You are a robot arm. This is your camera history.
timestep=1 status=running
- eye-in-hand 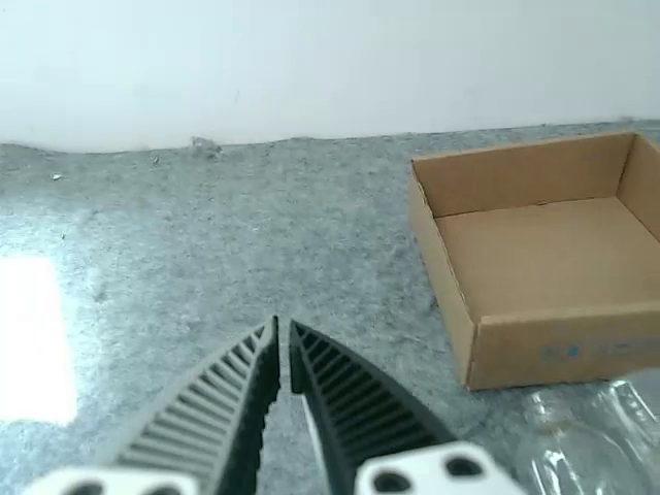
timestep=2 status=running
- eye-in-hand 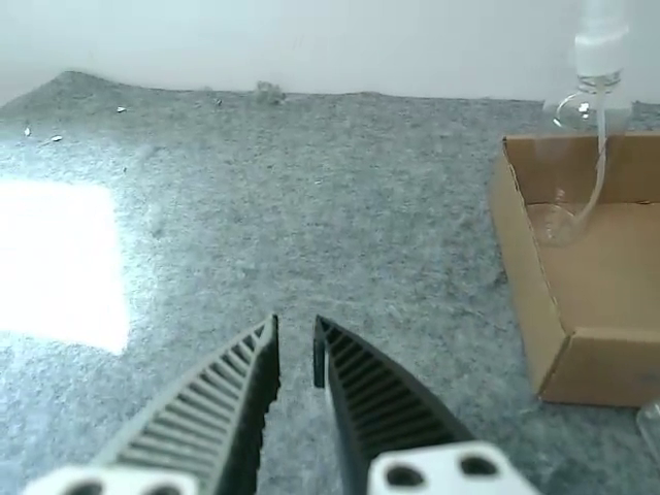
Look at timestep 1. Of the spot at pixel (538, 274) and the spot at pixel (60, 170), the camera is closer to the spot at pixel (538, 274).
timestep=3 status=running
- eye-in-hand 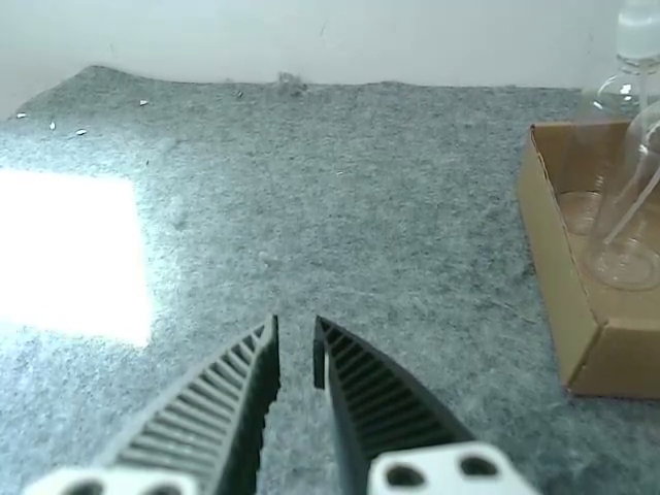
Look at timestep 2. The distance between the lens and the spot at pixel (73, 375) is 25.5 cm.
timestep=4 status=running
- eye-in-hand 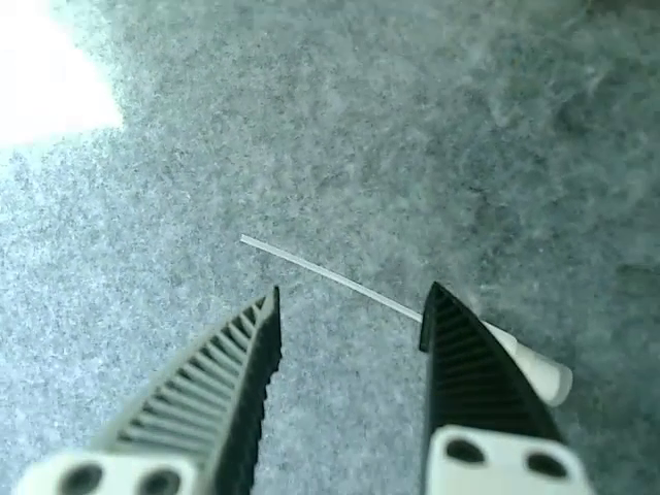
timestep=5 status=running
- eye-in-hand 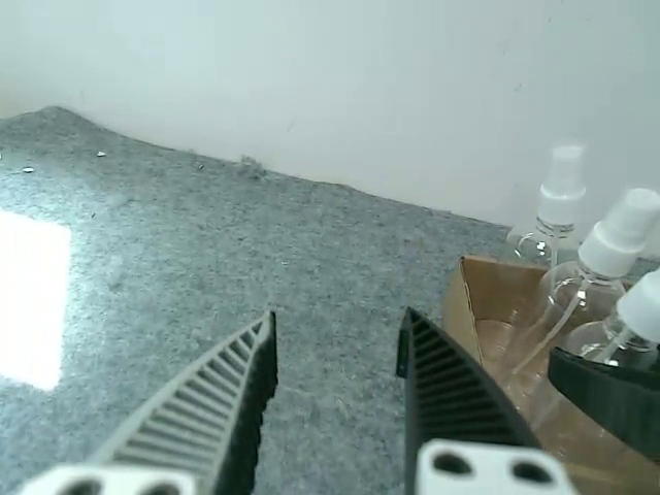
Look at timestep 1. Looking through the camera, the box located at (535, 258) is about 38.2 cm away.
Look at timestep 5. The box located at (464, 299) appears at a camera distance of 29.3 cm.
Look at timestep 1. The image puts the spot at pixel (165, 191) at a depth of 52.3 cm.
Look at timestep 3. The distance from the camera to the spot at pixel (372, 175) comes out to 35.4 cm.
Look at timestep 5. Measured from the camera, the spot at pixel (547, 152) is 42.9 cm away.
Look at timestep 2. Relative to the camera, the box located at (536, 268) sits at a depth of 22.4 cm.
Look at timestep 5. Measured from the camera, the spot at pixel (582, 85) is 39.2 cm away.
